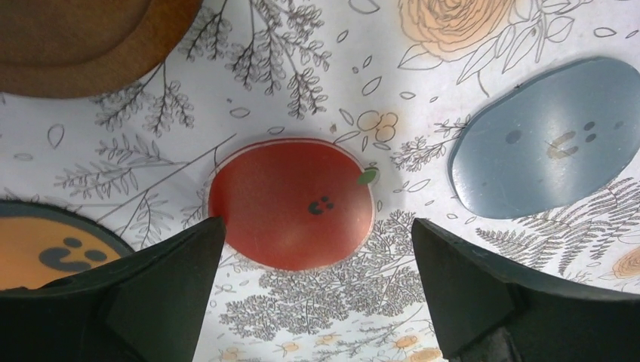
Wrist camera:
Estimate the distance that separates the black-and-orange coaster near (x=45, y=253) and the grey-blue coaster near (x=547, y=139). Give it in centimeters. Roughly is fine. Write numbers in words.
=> Twenty-four centimetres.
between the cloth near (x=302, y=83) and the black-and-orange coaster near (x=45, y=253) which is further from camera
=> The black-and-orange coaster.
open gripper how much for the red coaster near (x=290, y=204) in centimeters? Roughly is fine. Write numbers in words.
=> Eight centimetres.
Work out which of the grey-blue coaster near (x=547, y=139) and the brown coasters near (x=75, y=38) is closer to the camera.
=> The brown coasters.
